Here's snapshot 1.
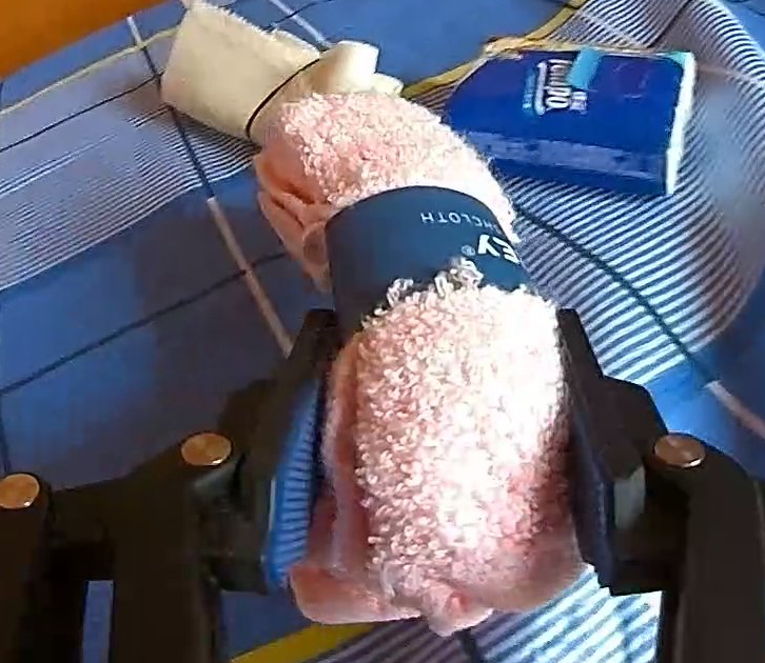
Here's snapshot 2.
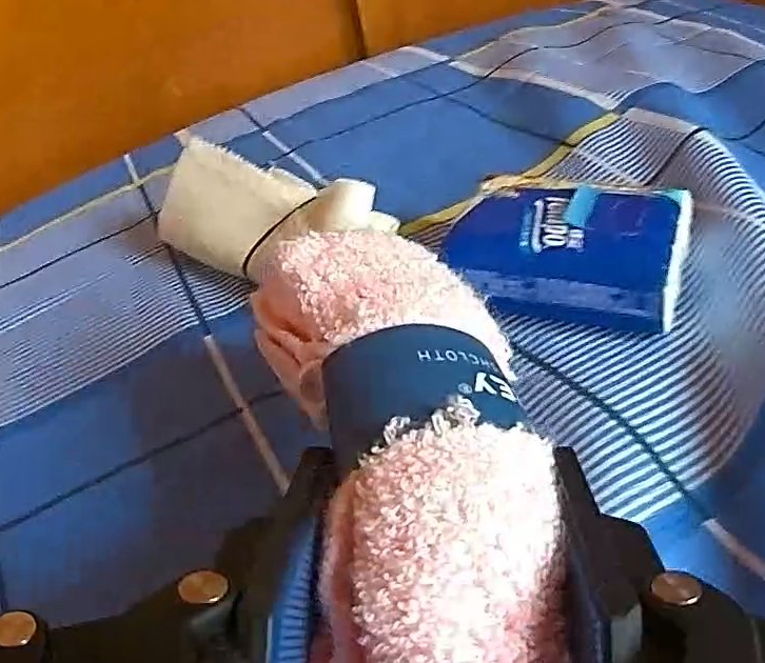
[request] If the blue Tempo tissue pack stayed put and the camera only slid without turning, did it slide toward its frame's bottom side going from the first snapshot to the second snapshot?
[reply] No
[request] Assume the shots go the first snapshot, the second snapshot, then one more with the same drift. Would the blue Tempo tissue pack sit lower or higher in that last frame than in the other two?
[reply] Lower
